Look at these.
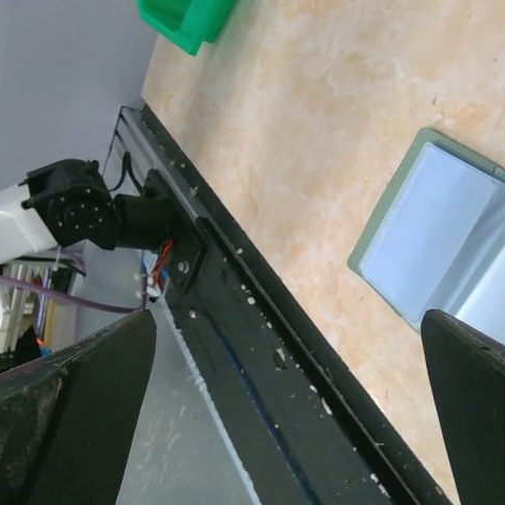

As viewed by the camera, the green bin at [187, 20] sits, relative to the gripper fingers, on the left.
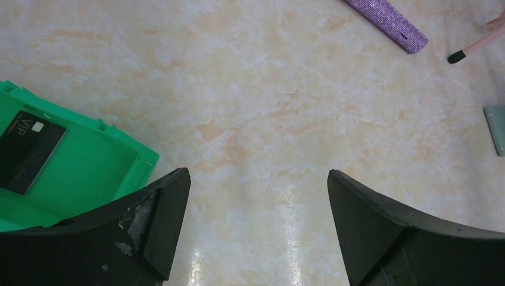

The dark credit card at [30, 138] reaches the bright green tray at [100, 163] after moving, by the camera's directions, 3 inches right, 1 inch down and 1 inch forward.
